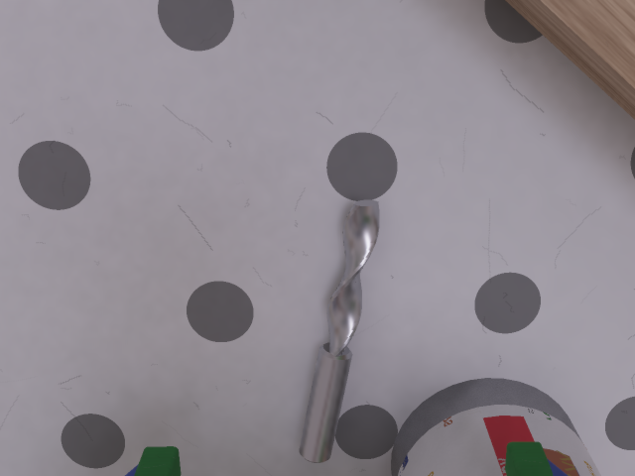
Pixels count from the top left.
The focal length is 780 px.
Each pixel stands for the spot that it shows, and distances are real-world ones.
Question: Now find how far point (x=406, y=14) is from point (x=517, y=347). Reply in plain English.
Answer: Straight line: 9.8 centimetres.

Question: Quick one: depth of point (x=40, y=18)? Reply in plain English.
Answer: 19.6 centimetres from the camera.

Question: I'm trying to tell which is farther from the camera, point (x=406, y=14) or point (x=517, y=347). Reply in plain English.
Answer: point (x=517, y=347)

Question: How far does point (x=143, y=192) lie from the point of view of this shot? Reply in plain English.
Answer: Depth: 21.0 centimetres.

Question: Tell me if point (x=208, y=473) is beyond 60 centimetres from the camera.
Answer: No

